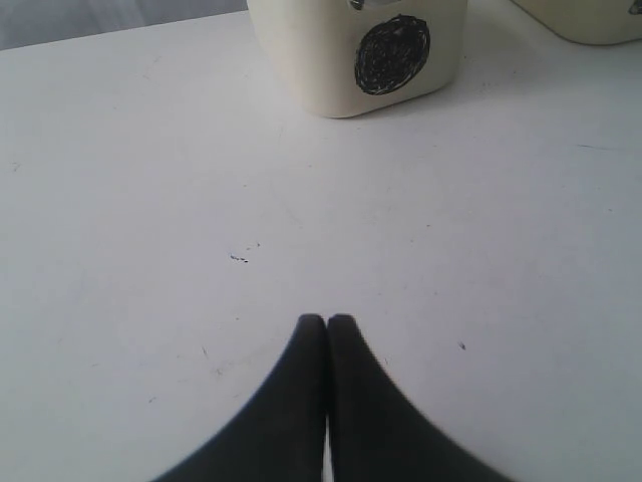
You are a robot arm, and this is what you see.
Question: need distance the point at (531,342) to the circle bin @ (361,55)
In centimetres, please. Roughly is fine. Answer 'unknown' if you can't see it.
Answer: 24

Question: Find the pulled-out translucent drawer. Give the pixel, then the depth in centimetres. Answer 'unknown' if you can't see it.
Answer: unknown

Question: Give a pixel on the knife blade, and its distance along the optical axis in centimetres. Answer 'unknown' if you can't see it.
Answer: unknown

